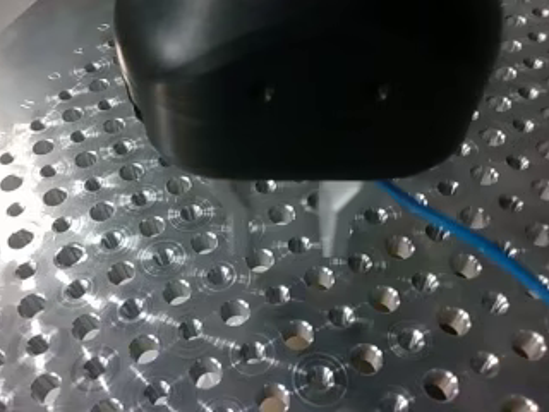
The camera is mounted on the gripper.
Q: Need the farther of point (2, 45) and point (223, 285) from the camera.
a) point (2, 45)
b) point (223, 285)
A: a) point (2, 45)
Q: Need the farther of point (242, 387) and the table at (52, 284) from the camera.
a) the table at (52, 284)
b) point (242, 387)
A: a) the table at (52, 284)
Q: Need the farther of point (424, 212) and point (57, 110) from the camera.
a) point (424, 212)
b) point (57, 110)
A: b) point (57, 110)
